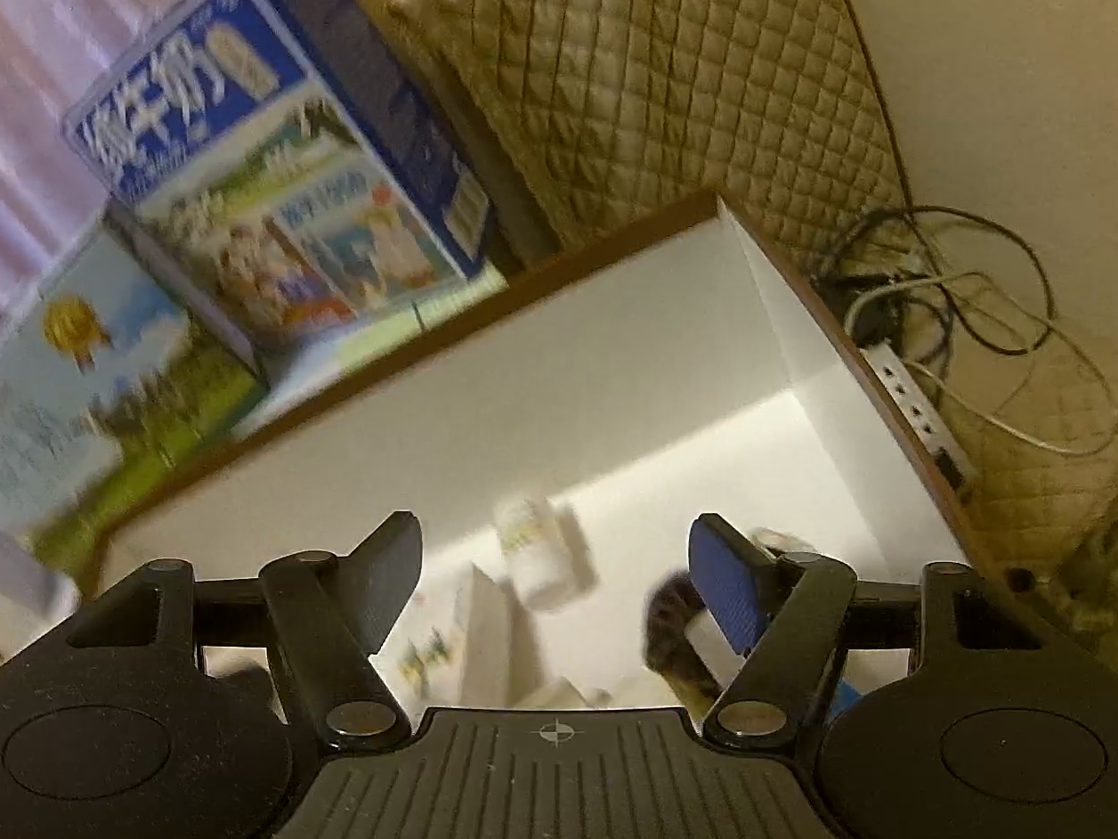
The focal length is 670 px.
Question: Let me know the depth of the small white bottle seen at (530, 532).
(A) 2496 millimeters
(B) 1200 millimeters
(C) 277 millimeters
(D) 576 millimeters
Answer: C

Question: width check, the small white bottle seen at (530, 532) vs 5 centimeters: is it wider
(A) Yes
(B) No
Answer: B

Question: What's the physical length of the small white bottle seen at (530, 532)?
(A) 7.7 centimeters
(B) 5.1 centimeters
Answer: B

